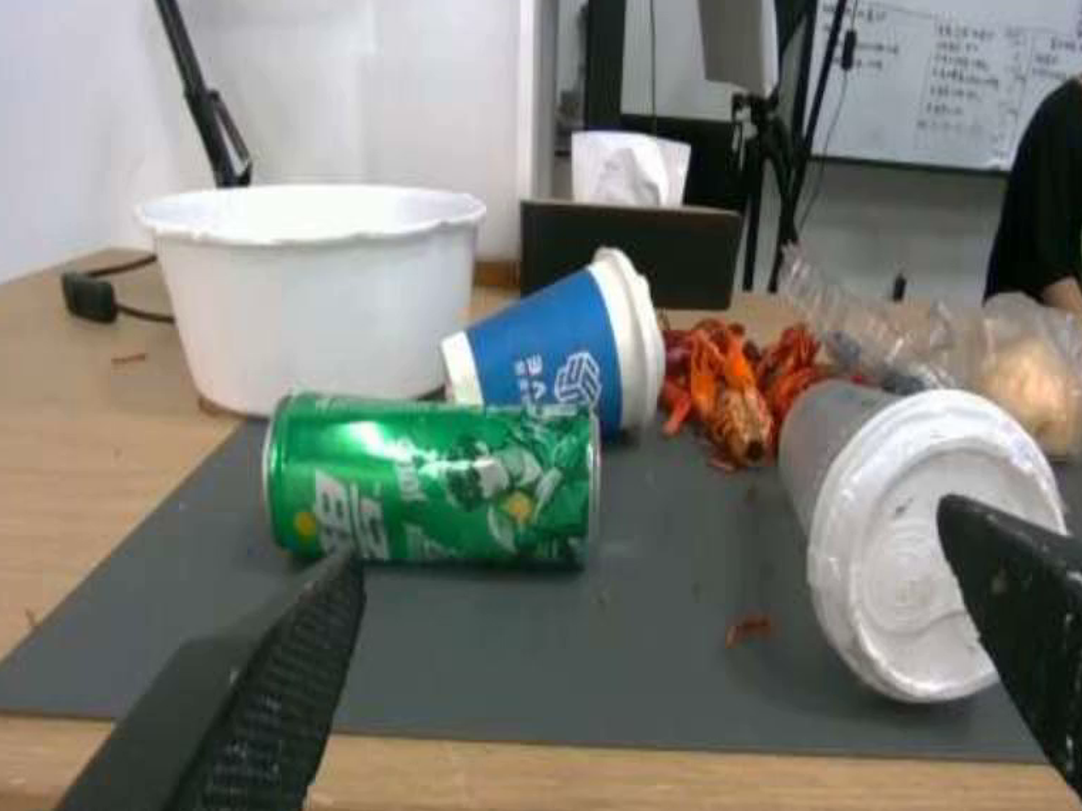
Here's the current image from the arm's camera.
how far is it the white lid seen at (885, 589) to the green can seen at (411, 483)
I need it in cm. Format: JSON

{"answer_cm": 18.6}

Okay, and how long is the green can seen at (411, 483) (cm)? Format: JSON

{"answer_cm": 14.1}

